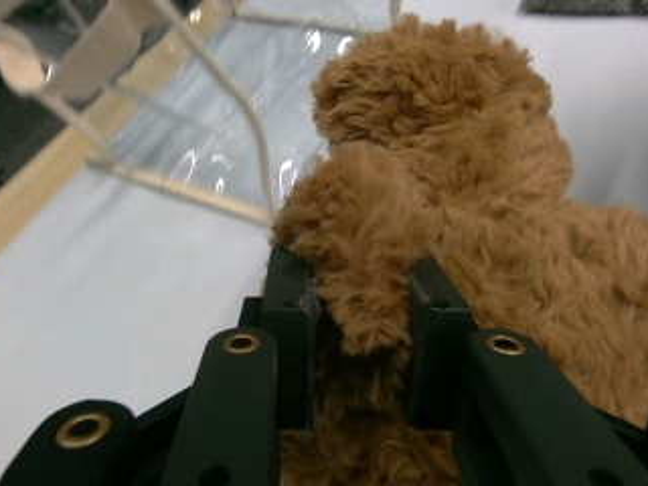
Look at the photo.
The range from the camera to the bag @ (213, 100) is 0.42 meters.
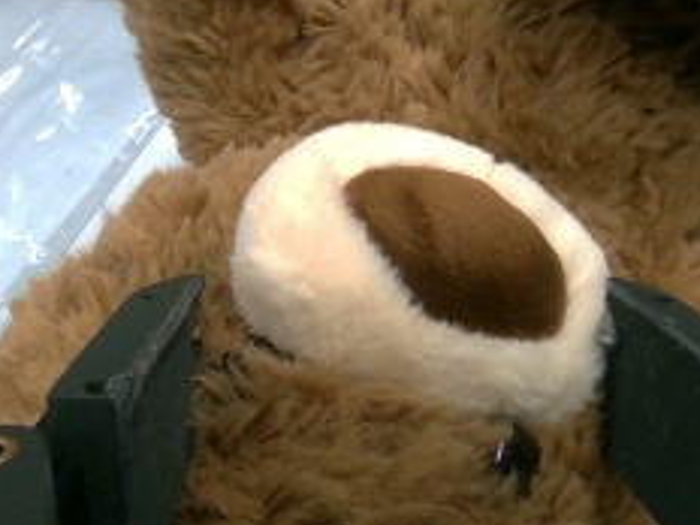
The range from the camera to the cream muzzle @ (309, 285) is 0.09 meters.
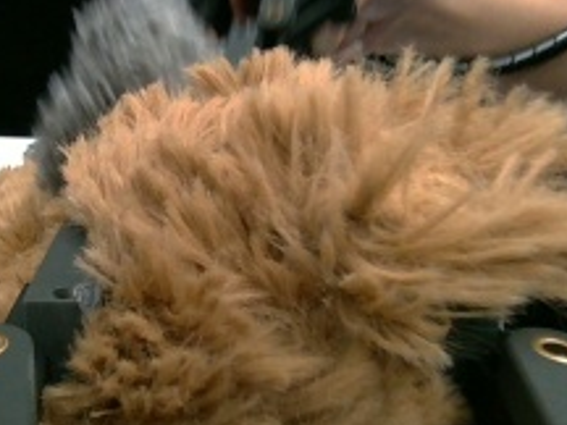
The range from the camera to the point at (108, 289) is 0.08 meters.
